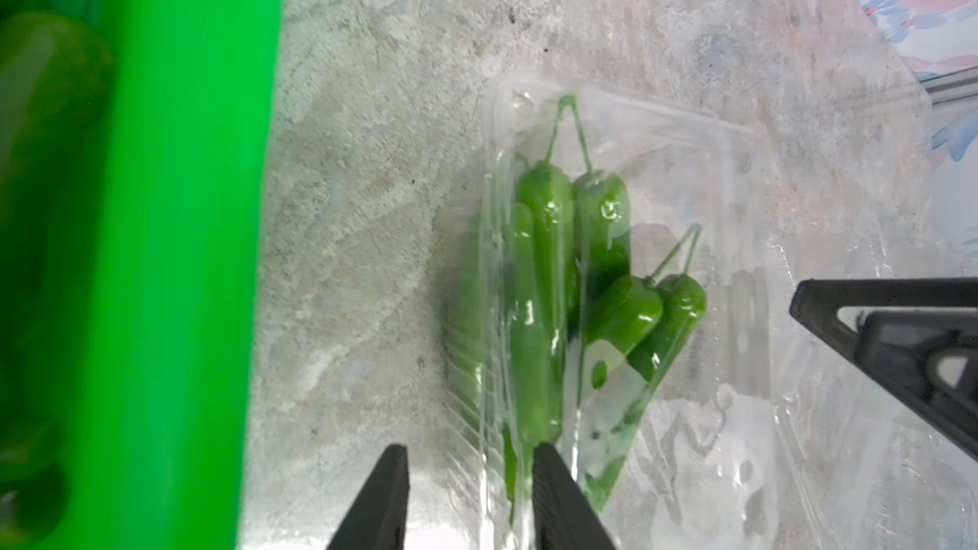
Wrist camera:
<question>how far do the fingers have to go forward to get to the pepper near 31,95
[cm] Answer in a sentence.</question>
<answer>Only counting the approach direction, the pepper near 31,95 is forward of the fingertip plane by 2.7 centimetres.</answer>
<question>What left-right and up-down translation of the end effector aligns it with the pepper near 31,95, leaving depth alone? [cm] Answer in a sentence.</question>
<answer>For a straight-on approach to the pepper near 31,95, shift the end effector 9.3 centimetres left and 7.1 centimetres up.</answer>
